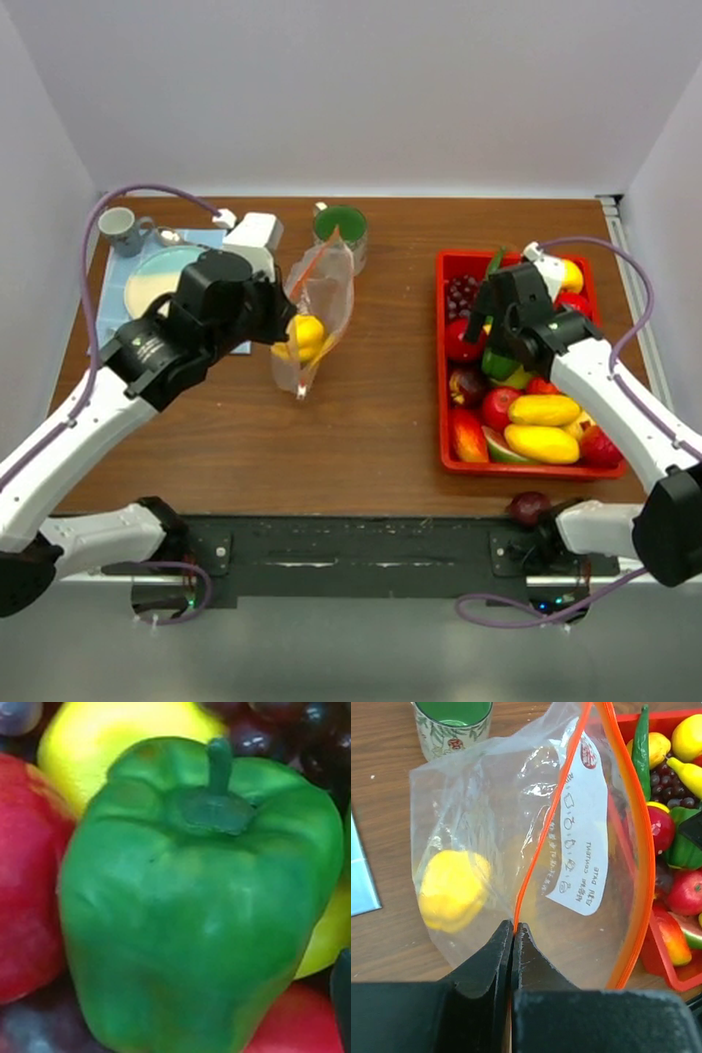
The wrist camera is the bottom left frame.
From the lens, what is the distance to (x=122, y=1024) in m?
0.176

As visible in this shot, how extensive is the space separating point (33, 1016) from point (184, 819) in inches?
3.84

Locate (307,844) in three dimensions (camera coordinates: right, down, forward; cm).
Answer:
(3.1, -0.8, 15.3)

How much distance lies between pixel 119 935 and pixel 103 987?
0.022 metres

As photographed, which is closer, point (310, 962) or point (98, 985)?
point (98, 985)

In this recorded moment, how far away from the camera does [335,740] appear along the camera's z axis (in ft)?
0.701

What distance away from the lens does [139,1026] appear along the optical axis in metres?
0.176

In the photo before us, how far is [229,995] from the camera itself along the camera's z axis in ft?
0.503

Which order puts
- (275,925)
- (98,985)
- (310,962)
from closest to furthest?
1. (275,925)
2. (98,985)
3. (310,962)

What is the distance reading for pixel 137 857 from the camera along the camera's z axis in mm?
148

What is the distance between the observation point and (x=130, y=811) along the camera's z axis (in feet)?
0.505

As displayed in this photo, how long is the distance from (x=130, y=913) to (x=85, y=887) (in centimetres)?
1.3

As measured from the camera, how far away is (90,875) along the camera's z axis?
0.151m

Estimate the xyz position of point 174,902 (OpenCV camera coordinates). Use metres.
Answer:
(0.000, 0.006, 0.146)

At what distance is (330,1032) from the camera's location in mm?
222

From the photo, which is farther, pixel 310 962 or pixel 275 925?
pixel 310 962

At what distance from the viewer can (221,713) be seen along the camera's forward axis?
20.7cm

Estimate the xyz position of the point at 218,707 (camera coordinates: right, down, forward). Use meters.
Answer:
(0.014, -0.054, 0.205)

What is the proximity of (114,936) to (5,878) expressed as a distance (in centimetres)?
3.5

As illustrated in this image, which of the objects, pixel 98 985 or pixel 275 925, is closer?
pixel 275 925

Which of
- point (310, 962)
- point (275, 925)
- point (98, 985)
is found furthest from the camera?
point (310, 962)

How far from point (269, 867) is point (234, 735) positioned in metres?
0.075

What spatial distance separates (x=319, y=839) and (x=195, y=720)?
0.251 feet
